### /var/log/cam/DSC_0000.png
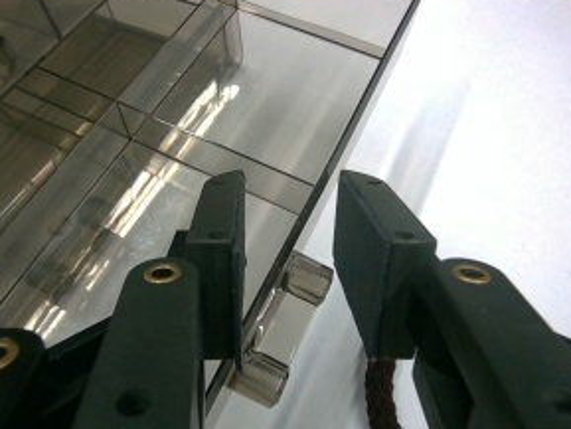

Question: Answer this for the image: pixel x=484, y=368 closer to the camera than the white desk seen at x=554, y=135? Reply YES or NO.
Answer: YES

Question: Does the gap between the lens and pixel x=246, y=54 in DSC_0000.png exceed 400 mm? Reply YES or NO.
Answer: NO

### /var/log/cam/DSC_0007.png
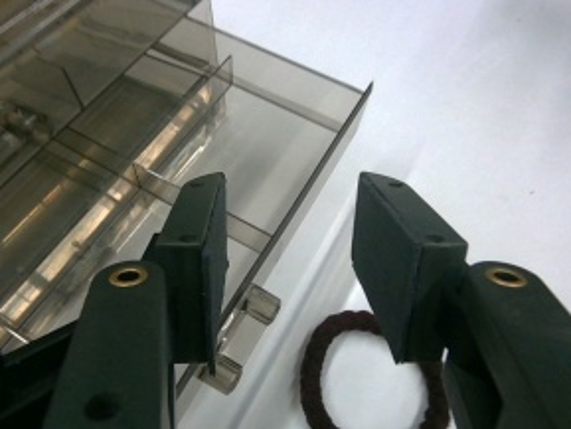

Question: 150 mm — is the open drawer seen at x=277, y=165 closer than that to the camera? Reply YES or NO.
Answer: NO

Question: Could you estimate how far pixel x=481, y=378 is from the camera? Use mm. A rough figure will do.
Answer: approx. 70 mm

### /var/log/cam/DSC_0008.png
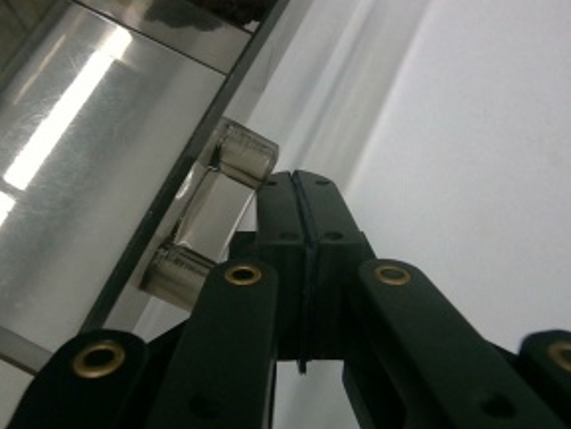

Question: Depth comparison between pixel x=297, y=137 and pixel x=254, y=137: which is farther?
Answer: pixel x=297, y=137

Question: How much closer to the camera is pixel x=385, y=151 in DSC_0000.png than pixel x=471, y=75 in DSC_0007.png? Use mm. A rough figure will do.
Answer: 93 mm

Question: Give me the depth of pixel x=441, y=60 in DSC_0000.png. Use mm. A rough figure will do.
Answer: approx. 209 mm

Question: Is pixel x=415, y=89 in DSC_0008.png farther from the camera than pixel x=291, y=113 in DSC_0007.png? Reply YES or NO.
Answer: NO

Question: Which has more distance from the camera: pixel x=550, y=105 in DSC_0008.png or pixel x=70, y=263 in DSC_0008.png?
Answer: pixel x=550, y=105 in DSC_0008.png

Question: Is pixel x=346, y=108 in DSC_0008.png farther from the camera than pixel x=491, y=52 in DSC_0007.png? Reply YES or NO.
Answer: NO

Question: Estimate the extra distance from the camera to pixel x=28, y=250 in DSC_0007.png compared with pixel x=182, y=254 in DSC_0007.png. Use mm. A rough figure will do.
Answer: approx. 75 mm

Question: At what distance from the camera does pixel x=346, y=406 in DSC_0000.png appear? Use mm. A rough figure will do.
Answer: approx. 129 mm

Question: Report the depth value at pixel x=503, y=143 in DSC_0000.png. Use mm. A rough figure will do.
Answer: approx. 182 mm

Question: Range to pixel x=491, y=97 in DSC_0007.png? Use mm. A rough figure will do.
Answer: approx. 263 mm

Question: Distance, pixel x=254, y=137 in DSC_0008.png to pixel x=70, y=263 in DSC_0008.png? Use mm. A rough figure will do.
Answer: approx. 69 mm

